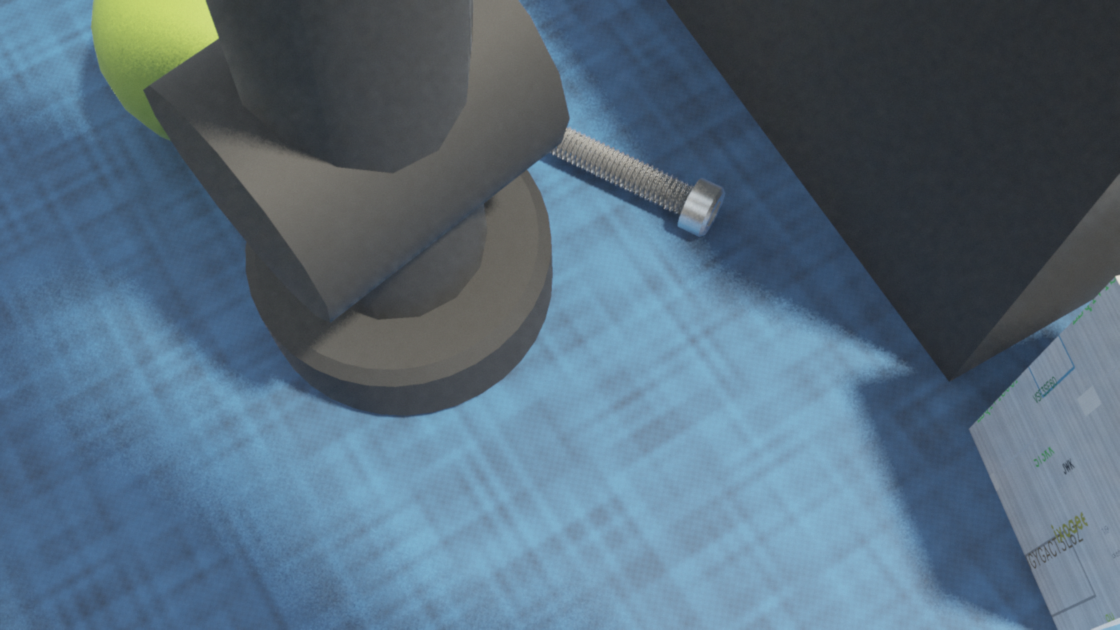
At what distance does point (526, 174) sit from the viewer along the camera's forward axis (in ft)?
1.290

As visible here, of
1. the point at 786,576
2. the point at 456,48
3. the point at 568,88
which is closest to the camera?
the point at 456,48

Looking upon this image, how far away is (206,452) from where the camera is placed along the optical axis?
39.0cm

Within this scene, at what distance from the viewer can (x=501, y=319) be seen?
0.370 meters

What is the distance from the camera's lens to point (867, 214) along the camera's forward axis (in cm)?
39.4

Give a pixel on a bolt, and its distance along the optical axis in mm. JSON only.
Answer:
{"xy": [645, 181], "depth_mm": 413}

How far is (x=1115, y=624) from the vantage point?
0.358 meters

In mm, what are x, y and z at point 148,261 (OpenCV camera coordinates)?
(-143, -18, 418)

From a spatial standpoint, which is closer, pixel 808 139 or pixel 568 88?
pixel 808 139

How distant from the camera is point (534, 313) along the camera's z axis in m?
0.382

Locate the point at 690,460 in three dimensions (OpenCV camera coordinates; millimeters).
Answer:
(42, 47, 388)

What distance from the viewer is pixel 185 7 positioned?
14.66 inches

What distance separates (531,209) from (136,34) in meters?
0.135

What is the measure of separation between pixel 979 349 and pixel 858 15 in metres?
0.112

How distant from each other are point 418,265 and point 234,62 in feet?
0.328

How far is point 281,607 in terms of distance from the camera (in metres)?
0.370

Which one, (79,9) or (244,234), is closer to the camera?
(244,234)

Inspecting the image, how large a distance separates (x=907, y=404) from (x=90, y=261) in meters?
0.282
